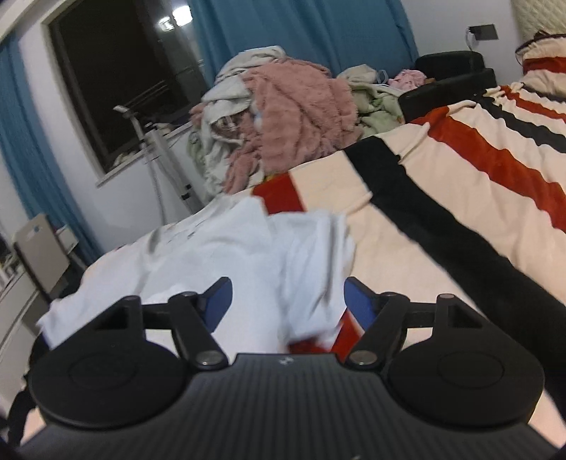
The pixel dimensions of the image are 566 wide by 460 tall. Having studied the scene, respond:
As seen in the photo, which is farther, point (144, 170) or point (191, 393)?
point (144, 170)

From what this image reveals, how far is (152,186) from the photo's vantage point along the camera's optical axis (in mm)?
1495

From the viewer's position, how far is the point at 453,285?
0.219m

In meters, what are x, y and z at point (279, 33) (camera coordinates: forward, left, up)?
(1.248, 0.046, 1.089)

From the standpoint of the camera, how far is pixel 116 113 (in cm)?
136.6

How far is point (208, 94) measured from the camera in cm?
105.6

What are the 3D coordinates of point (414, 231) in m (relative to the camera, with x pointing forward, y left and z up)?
(0.306, -0.160, -0.015)

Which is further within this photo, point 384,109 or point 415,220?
point 384,109

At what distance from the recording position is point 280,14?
1.198m

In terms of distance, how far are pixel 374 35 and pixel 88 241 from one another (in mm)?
2388

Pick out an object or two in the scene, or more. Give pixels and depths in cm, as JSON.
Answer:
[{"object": "striped blanket", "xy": [460, 198], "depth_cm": 31.2}]

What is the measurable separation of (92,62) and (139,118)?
79.3 cm

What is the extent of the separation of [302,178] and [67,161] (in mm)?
1769

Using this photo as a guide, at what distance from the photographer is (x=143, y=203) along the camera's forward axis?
5.017 feet

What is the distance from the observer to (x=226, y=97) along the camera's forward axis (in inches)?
39.52

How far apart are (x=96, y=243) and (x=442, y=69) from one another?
2549 mm

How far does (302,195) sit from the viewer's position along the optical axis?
0.464m
